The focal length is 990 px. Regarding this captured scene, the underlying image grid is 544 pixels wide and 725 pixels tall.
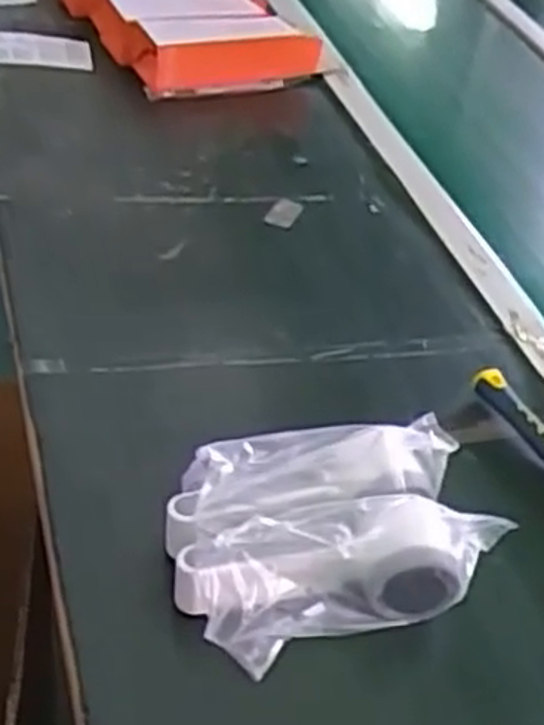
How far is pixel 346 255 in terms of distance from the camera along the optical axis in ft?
2.91

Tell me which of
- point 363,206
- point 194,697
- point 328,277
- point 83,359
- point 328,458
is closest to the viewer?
point 194,697

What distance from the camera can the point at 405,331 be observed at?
0.82 meters

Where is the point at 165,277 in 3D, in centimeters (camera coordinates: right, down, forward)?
(-8.8, -6.9, 82.2)

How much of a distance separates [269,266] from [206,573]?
368mm

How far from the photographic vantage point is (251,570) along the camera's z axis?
1.811 ft

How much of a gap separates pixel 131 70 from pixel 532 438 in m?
0.66

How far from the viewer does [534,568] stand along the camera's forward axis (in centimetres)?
63.6

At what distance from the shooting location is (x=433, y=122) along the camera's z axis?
1551mm

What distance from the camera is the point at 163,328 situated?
76.0 cm

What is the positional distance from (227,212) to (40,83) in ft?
0.99

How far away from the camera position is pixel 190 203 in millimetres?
928

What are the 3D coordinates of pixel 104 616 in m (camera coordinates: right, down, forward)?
(-0.099, 0.150, 0.575)

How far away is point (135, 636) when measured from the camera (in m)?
0.57

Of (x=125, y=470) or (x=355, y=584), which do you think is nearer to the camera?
(x=355, y=584)

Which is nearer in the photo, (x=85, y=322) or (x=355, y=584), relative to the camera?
(x=355, y=584)

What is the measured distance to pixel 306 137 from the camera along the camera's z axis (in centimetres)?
106.2

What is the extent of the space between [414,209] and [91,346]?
0.39m

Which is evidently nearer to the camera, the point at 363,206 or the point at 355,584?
the point at 355,584

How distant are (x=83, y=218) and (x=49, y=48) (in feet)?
1.13

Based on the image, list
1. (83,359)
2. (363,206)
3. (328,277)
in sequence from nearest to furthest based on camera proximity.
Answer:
1. (83,359)
2. (328,277)
3. (363,206)

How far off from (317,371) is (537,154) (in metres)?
0.84

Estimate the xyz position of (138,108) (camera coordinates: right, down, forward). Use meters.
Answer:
(-0.142, -0.268, 1.073)
